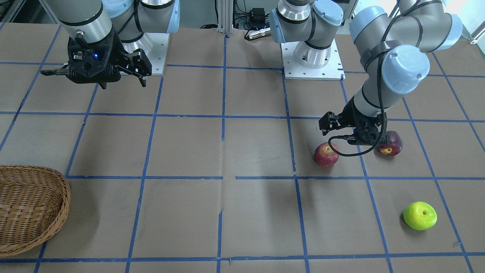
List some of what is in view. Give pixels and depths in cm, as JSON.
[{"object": "aluminium frame post", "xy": [225, 7], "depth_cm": 109.0}, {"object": "woven wicker basket", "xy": [34, 201], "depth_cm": 77.0}]
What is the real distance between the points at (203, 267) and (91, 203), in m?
0.390
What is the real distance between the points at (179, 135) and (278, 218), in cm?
43.7
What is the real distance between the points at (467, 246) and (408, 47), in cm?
67.9
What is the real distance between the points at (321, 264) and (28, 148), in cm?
98.8
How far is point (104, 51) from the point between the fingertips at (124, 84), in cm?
16.9
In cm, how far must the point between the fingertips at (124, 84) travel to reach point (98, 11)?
22.0
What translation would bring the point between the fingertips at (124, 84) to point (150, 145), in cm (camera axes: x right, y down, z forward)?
-3.0, 15.2, 26.6
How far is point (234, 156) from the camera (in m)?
0.896
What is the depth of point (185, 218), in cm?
78.5
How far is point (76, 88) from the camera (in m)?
1.001
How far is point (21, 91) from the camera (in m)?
0.990
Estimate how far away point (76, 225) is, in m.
0.762
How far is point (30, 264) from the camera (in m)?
0.705
